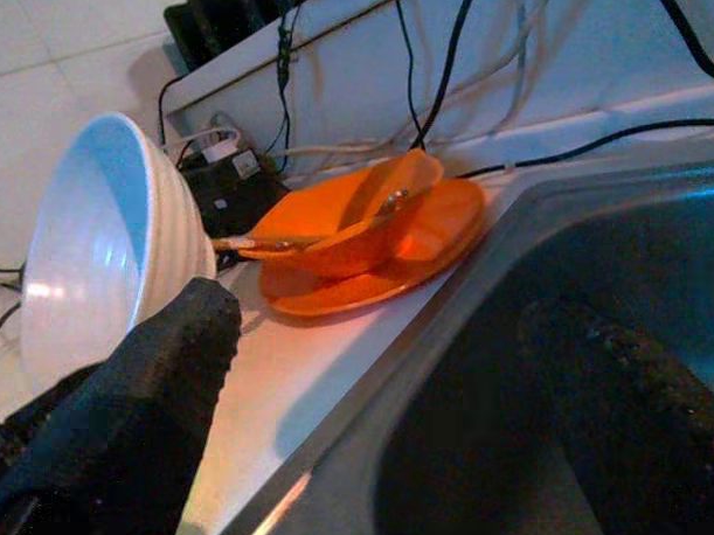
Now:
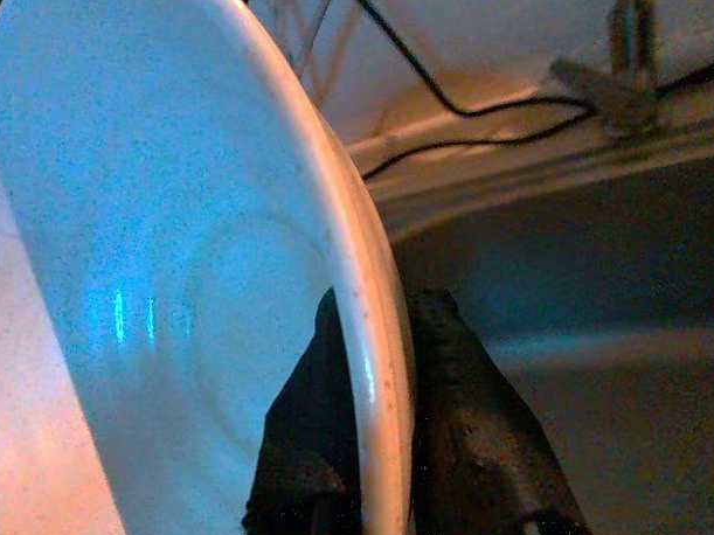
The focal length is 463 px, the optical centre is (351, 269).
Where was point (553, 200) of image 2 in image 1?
out of view
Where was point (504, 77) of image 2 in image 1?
out of view
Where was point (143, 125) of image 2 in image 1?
out of view
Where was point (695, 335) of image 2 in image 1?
out of view
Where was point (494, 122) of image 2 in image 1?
out of view
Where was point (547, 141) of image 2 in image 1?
out of view
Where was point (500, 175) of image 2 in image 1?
out of view
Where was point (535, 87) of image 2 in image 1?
out of view
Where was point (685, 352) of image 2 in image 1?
out of view
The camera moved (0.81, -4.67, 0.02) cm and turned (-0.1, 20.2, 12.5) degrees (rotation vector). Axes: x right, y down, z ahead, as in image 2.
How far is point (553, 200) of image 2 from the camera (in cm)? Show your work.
Match in image 1: out of view, so can't triangulate
Depth by eye ≈ 35.1 cm
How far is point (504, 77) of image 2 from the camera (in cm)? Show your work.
Match in image 1: out of view, so can't triangulate
Depth by eye ≈ 38.6 cm
